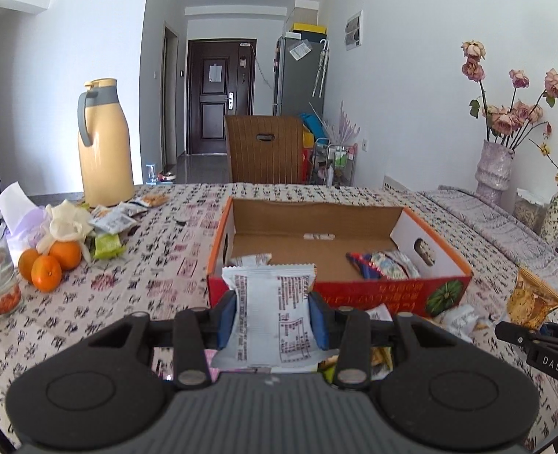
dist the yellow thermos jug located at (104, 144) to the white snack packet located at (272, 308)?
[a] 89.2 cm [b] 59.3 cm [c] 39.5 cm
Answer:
b
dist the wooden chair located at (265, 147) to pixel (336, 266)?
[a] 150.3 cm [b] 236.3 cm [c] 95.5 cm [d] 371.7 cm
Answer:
c
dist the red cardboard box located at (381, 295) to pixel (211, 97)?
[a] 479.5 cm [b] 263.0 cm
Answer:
a
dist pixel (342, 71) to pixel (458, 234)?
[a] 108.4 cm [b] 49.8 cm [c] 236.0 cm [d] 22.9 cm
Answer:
c
